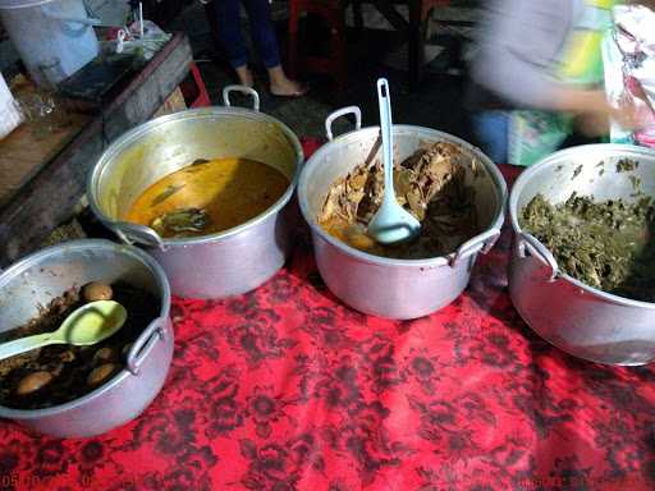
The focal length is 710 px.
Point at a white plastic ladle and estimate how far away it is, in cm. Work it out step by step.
Location: (390, 210)
Endpoints: (381, 78), (394, 243)
Size in pixels = sqrt((394 - 381)**2 + (243 - 78)**2) = 166 px
Real size ~ 27.1 cm
Distance = focal length * real size / size in pixels = 710 * 27.1 / 166 = 115.9 cm
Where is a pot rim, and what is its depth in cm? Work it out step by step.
Location: (182, 116)
Endpoints: (90, 175), (302, 160)
Size in pixels = sqrt((302 - 90)**2 + (175 - 160)**2) = 213 px
Real size ~ 36.9 cm
Distance = focal length * real size / size in pixels = 710 * 36.9 / 213 = 123.0 cm
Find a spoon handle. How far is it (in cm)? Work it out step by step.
Location: (386, 137)
Endpoints: (383, 78), (390, 198)
Size in pixels = sqrt((390 - 383)**2 + (198 - 78)**2) = 120 px
Real size ~ 19.3 cm
Distance = focal length * real size / size in pixels = 710 * 19.3 / 120 = 114.2 cm
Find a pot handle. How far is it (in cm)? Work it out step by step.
Location: (146, 344)
Endpoints: (128, 368), (163, 317)
Size in pixels = sqrt((163 - 128)**2 + (368 - 317)**2) = 62 px
Real size ~ 8.6 cm
Distance = focal length * real size / size in pixels = 710 * 8.6 / 62 = 98.5 cm
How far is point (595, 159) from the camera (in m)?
1.174
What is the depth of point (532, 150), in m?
1.512
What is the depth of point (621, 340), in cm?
102.1
